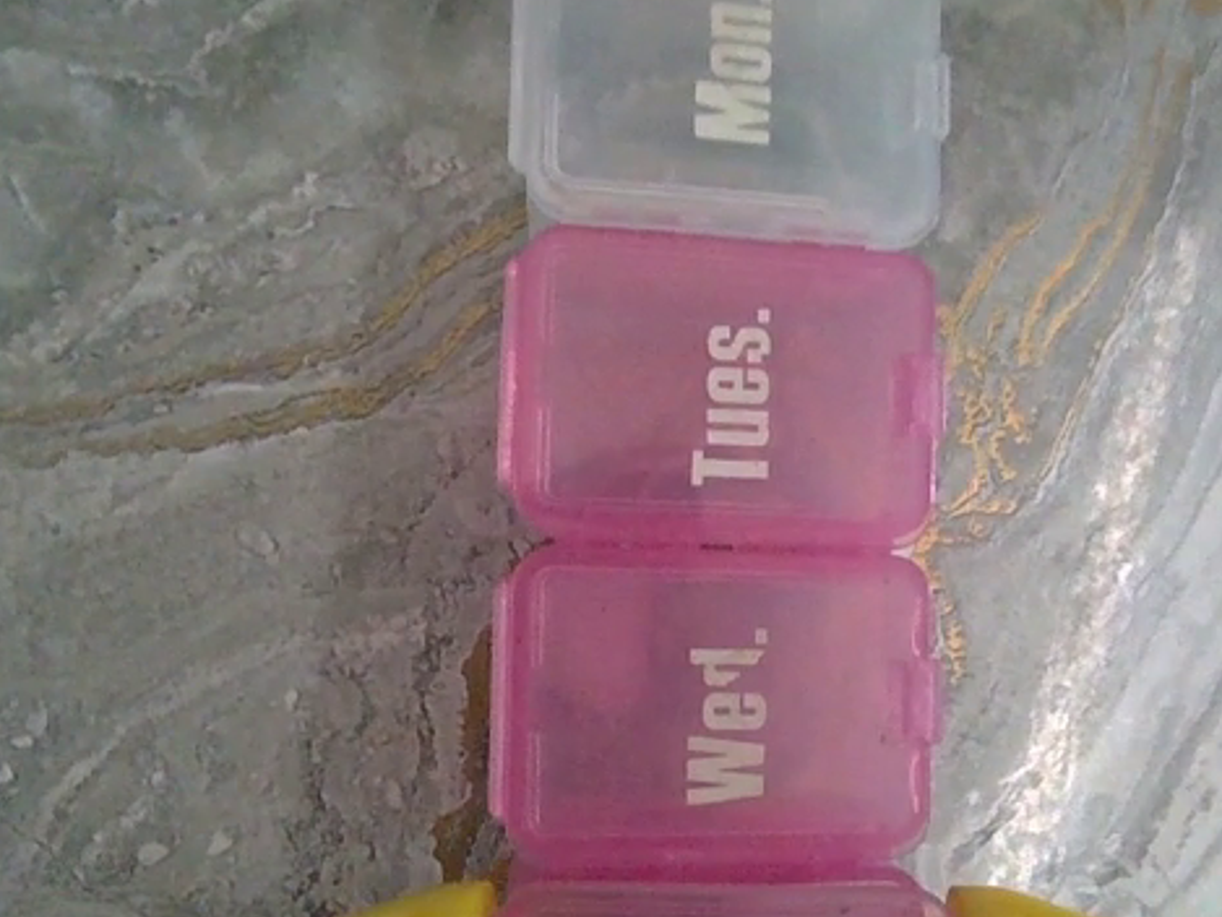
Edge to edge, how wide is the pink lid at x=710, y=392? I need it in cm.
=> ~2.8 centimeters
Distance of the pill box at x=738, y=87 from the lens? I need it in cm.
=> ~9.4 centimeters
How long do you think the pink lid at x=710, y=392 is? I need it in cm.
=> ~4.1 centimeters
